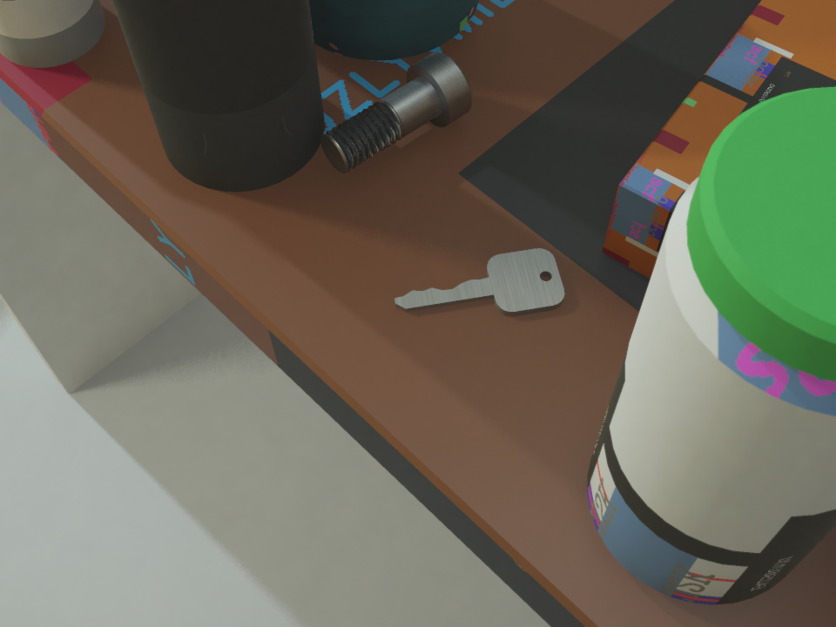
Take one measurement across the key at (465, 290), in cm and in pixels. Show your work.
Actual span: about 5.5 cm
Endpoints: (395, 302), (560, 276)
Span in pixels = sqrt((560 - 395)^2 + (302 - 276)^2) = 167 px
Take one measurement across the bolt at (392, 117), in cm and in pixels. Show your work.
Actual span: about 5.7 cm
Endpoints: (327, 158), (464, 73)
Span in pixels = sqrt((464 - 327)^2 + (158 - 73)^2) = 161 px
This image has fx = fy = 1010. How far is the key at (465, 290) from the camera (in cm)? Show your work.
Distance from the camera = focal length * actual span / span in pixels = 1010 * 5.5 / 167 = 33.3 cm
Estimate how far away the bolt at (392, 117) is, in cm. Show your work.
Distance from the camera = focal length * actual span / span in pixels = 1010 * 5.7 / 161 = 35.8 cm
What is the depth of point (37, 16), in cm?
37.2
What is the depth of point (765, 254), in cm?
17.0
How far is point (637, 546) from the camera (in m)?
0.265
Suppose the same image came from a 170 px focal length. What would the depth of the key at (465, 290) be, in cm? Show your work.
Distance from the camera = focal length * actual span / span in pixels = 170 * 5.5 / 167 = 5.6 cm
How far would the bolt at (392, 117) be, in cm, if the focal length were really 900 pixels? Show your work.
Distance from the camera = focal length * actual span / span in pixels = 900 * 5.7 / 161 = 31.9 cm
